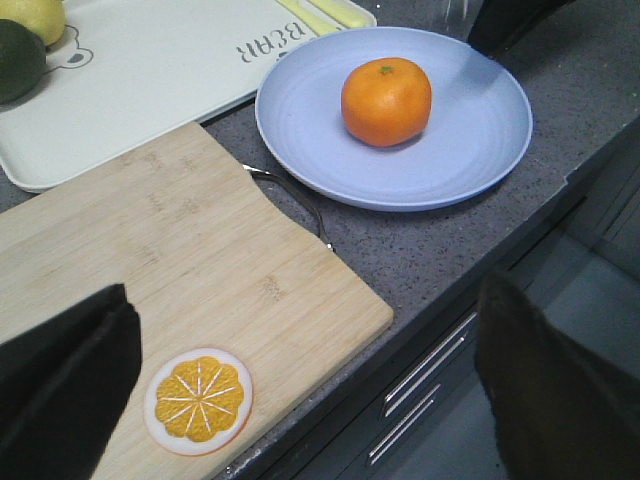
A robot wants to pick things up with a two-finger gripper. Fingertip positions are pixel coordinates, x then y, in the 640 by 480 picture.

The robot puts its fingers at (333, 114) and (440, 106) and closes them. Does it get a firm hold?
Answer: Yes

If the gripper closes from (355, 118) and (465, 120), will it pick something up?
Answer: No

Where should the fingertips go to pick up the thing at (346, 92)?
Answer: [[332, 113], [437, 98]]

